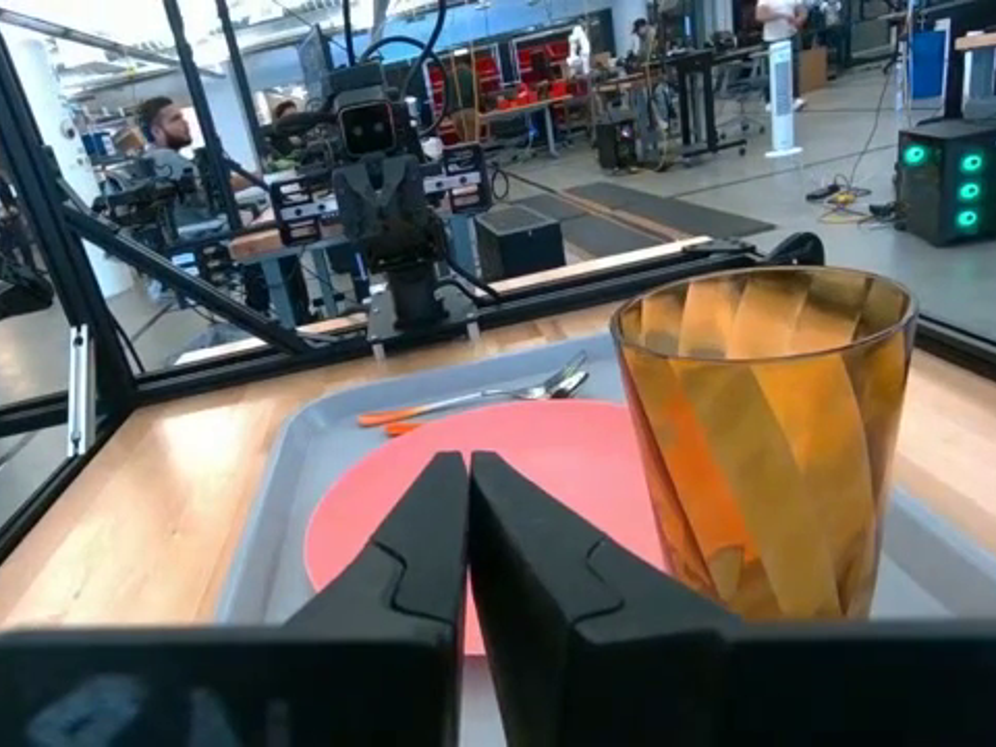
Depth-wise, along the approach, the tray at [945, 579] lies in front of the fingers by 14 cm.
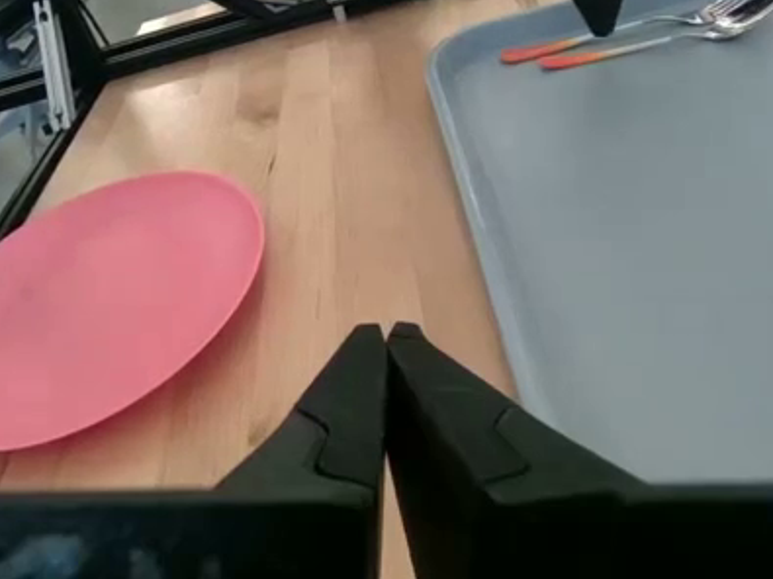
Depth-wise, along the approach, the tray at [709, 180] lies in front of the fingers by 25 cm.
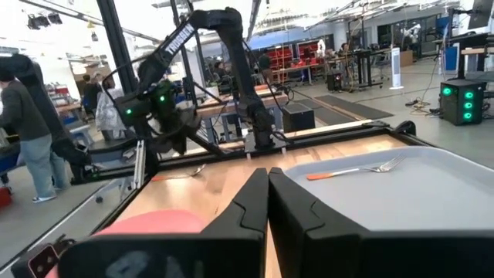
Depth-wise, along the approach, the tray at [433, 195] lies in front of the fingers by 26 cm.
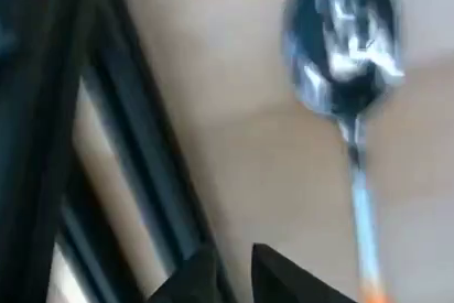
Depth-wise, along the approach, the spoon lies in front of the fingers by 4 cm.
